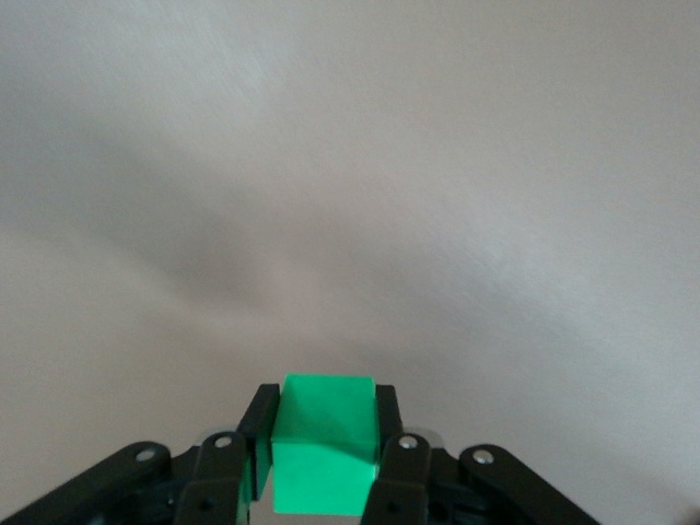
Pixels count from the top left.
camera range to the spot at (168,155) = 23 centimeters
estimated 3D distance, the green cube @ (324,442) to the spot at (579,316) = 21 centimeters
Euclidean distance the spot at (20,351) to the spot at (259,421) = 20 centimeters
